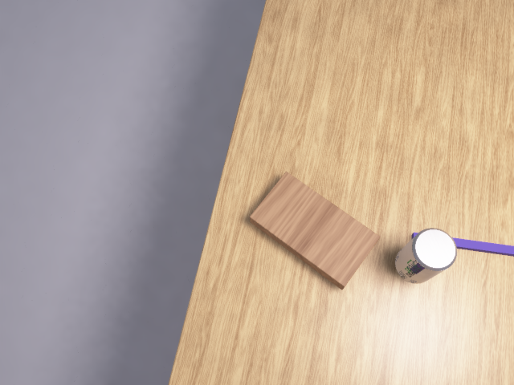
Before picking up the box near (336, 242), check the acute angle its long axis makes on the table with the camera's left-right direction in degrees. approximately 38°
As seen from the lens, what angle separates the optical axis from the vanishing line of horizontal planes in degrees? approximately 70°
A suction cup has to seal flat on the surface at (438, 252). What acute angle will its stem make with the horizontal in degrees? approximately 90°
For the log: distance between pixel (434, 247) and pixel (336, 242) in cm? approximately 16.3 centimeters
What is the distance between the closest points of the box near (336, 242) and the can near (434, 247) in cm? approximately 4.0 centimeters
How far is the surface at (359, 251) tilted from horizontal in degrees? approximately 0°
